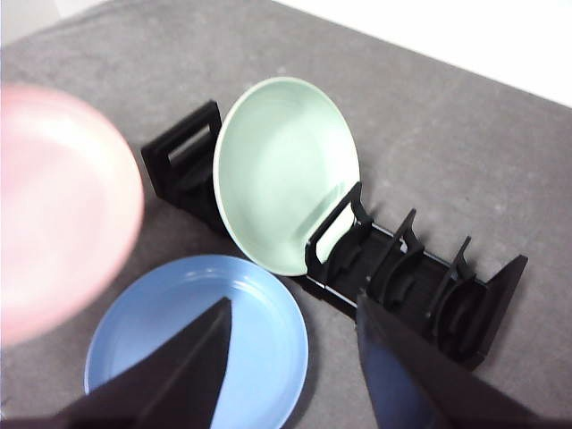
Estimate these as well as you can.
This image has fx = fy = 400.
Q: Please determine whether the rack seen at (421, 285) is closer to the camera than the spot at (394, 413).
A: No
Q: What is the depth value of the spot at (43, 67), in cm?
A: I'd say 68.8 cm.
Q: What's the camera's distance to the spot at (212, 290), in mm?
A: Roughly 424 mm.
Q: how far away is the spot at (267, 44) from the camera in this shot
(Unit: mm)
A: Looks like 754 mm.
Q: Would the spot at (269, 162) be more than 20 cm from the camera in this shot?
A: Yes
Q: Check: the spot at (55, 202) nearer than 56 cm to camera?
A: Yes
